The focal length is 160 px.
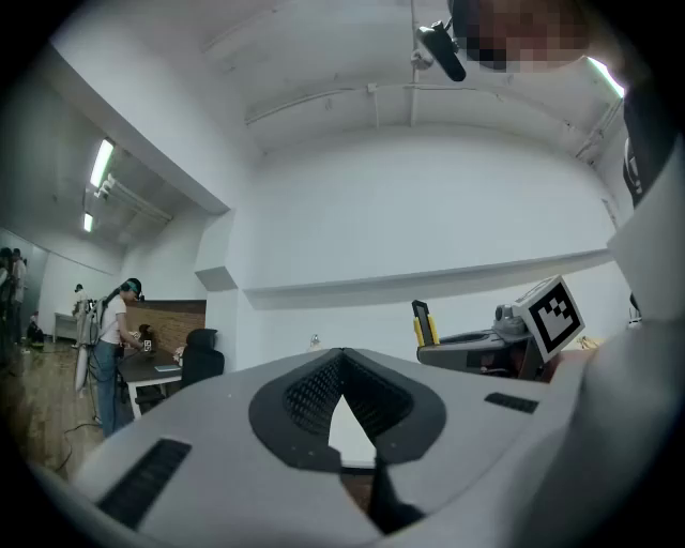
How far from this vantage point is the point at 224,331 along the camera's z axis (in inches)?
40.53

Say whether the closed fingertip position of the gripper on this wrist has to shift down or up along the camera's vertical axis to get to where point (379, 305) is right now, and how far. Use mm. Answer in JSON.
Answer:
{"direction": "down", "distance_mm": 172}

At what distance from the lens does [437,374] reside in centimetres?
6.6

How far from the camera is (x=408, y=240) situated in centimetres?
95.7

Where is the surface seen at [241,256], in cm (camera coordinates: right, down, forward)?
(-78.5, -12.0, 114.9)

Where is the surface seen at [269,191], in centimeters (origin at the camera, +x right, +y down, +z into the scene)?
(-68.1, -76.3, 136.1)

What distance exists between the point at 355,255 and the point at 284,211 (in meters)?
0.72

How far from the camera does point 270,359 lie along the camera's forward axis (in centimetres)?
109.1

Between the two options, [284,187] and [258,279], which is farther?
[284,187]

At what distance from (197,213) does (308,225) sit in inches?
72.71

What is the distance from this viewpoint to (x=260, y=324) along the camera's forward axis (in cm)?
118.0

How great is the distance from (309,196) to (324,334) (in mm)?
1064

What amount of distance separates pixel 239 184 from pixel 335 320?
1.46m

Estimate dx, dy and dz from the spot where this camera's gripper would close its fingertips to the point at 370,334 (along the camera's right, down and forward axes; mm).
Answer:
(184, 356, 889)

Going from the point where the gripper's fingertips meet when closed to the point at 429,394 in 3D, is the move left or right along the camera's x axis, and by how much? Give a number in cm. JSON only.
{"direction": "right", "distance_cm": 2.9}

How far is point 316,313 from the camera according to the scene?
1.11 meters

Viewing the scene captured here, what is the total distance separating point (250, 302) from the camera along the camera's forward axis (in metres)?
1.19

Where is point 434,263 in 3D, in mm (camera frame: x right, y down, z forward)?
(554, -46, 886)

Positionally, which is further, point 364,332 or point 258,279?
point 258,279

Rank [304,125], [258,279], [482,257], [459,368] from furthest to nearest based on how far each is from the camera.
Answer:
[304,125], [258,279], [482,257], [459,368]

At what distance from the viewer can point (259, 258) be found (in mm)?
1158

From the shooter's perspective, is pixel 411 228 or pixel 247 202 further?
pixel 247 202

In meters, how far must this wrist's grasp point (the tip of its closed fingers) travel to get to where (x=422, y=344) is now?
0.13

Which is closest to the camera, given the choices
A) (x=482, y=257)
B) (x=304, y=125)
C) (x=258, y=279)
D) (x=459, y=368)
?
(x=459, y=368)

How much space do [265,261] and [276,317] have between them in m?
0.43

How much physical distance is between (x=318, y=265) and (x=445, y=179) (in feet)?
3.86

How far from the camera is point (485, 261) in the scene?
2.677 feet
